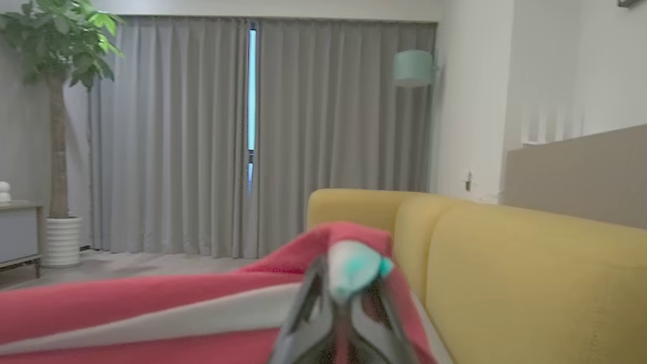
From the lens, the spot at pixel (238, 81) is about 375 centimeters away.
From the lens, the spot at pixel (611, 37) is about 153 centimeters away.
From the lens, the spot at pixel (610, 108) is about 149 centimeters away.
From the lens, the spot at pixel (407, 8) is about 360 centimeters away.
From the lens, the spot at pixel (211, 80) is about 377 centimeters away.
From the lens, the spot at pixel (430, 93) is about 363 centimeters away.
